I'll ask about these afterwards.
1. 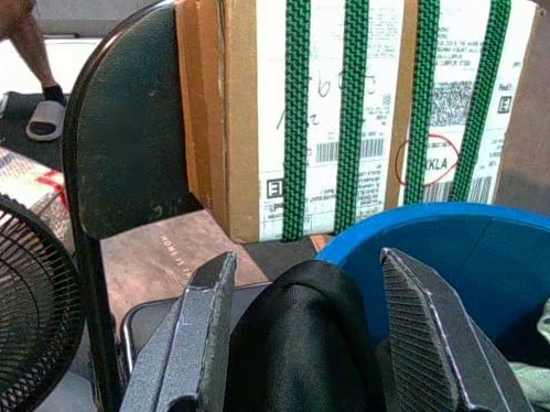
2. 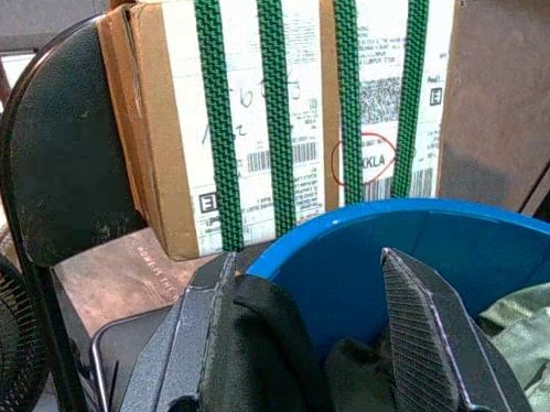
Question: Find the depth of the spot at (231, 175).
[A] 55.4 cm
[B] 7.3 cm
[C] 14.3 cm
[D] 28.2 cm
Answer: D

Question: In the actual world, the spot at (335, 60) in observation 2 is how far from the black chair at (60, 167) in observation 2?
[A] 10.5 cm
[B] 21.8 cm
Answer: B

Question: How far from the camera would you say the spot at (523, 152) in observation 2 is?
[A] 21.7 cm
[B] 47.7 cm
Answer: B

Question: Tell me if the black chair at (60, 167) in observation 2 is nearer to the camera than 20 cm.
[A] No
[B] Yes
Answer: A

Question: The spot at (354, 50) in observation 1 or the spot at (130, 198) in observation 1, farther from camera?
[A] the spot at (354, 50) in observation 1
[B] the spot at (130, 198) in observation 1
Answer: B

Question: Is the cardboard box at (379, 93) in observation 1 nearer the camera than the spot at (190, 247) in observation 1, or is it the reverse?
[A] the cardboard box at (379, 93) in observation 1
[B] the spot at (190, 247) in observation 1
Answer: A

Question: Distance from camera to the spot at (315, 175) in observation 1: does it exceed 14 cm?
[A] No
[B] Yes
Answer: B

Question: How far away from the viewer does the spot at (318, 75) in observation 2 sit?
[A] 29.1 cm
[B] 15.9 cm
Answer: A

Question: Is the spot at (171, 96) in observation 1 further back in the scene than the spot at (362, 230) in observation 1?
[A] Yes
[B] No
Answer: A

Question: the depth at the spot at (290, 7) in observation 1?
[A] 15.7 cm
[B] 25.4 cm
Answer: B

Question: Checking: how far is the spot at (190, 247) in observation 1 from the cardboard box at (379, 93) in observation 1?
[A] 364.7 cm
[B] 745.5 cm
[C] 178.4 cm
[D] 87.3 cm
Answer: D

